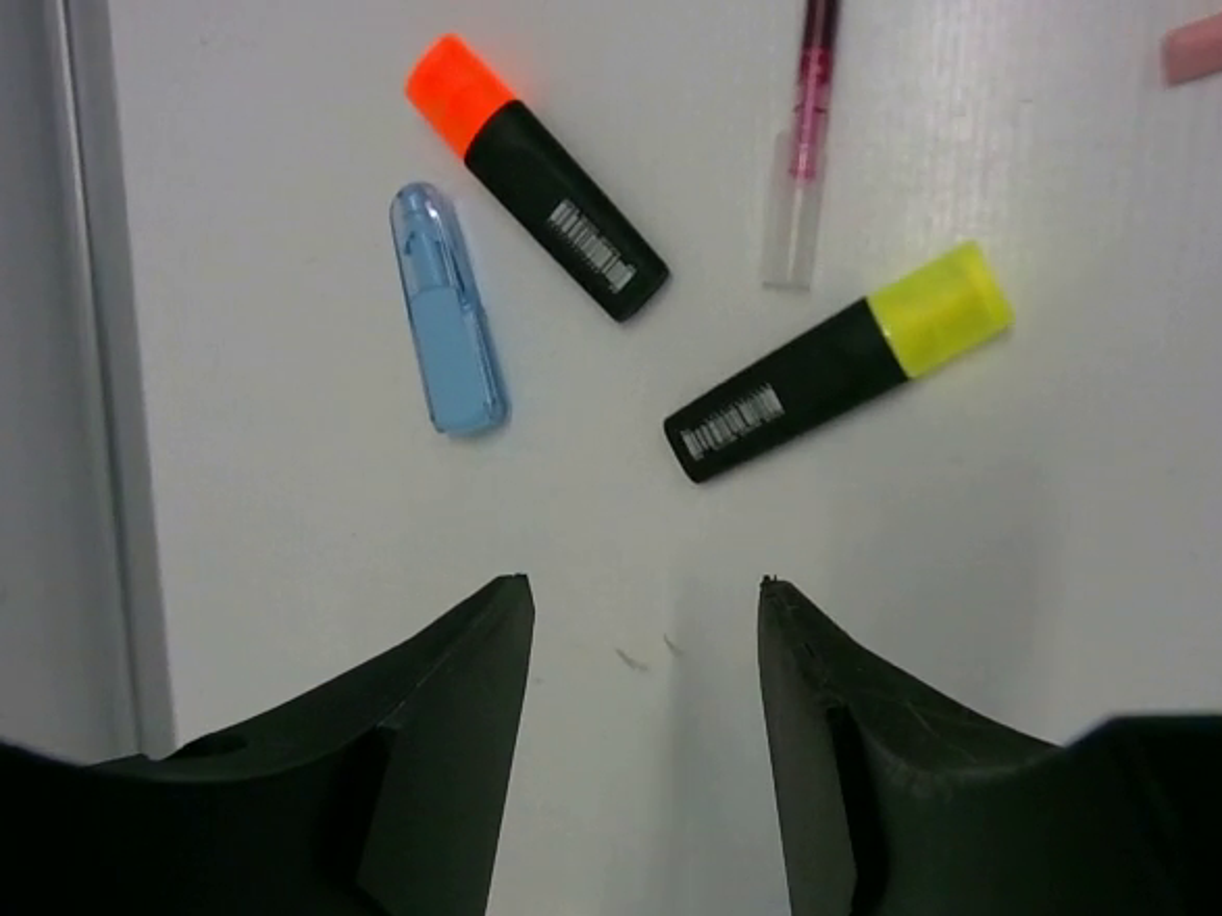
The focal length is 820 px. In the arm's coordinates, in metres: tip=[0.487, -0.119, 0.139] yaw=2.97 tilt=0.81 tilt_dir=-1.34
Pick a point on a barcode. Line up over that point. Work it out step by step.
Barcode: at (571, 223)
Spot straight below the gripper: (793, 510)
Gap right in the image ≈ -0.066 m
Gap up in the image ≈ 0.089 m
Image right, in the arm's axes = (cos(yaw), sin(yaw)) = (cos(2.97), sin(2.97)) = (-0.985, 0.171)
Image up, in the arm's axes = (-sin(yaw), cos(yaw)) = (-0.171, -0.985)
Move = gap right · image right + gap up · image up = -0.066 · (-0.985, 0.171) + 0.089 · (-0.171, -0.985) = (0.050, -0.099) m
New position = tip + move = (0.487, -0.119) + (0.050, -0.099) = (0.537, -0.218) m
Distance to move = √(0.050² + (-0.099)²) = 0.111 m
Already lined up (within 0.02 m)? 0.111 ≥ 0.02, so no
